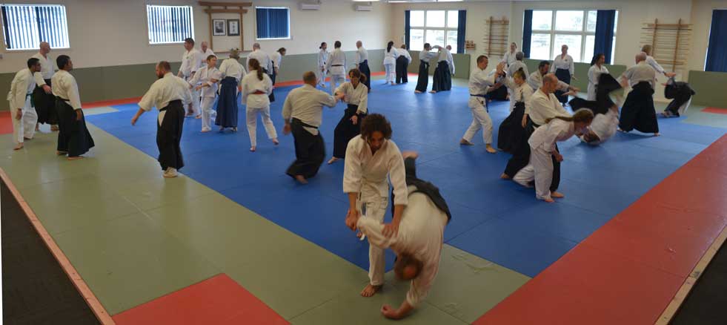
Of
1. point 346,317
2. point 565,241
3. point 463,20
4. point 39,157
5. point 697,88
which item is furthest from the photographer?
point 463,20

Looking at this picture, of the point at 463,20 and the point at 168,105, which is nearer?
the point at 168,105

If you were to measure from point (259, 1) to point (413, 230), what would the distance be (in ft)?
47.6

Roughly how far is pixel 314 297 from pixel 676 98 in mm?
10662

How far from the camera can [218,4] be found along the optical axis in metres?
15.4

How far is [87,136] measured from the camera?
8.27m

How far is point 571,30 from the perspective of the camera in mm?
16016

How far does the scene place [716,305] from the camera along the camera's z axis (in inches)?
169

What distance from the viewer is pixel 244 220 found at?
18.6 feet

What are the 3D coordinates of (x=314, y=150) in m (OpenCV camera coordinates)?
(-0.64, -0.15, 7.02)

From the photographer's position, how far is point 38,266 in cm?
471

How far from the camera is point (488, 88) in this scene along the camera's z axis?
8781 mm

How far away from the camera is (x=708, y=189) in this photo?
6855 millimetres

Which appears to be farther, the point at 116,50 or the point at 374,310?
the point at 116,50

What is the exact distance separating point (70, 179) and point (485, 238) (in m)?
5.36

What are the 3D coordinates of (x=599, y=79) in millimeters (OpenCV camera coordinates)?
(4153, -1452, 9453)

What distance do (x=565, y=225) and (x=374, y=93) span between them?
9.92 metres

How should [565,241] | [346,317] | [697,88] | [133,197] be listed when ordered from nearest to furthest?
[346,317], [565,241], [133,197], [697,88]

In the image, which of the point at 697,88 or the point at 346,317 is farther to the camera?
the point at 697,88

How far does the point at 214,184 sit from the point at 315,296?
3.25 meters

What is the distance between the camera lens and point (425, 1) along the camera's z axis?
18.0m

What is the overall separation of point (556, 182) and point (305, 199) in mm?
3031

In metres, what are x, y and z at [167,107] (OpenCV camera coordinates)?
(-2.51, -0.70, 6.89)
